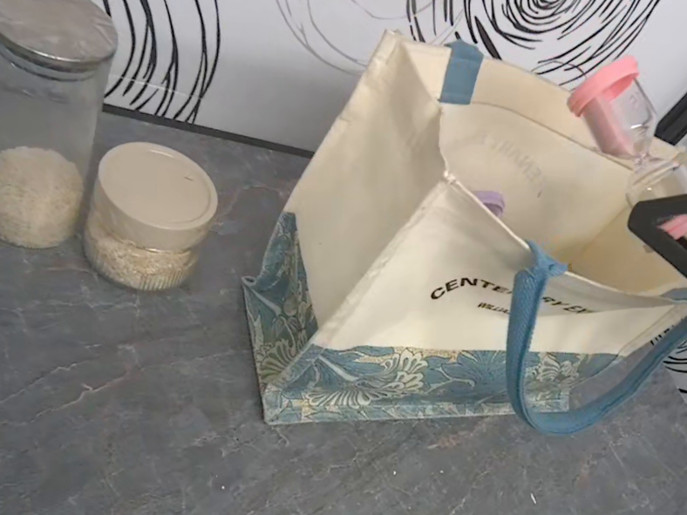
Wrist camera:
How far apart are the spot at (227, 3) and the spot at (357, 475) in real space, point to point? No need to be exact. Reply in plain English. The spot at (227, 3) and the spot at (357, 475) sit about 413 mm from each other.
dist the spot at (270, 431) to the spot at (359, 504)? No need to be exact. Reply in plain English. The spot at (270, 431) and the spot at (359, 504) are 83 mm apart.
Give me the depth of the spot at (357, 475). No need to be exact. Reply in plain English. In this image, the depth of the spot at (357, 475) is roughly 436 mm.
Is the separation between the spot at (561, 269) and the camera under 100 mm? no
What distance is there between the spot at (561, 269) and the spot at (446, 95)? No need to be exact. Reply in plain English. The actual distance between the spot at (561, 269) and the spot at (446, 95) is close to 163 mm.
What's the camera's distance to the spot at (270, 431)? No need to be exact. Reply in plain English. The distance from the camera to the spot at (270, 431) comes out to 428 mm.
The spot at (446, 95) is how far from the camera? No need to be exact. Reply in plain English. The spot at (446, 95) appears at a camera distance of 422 mm.
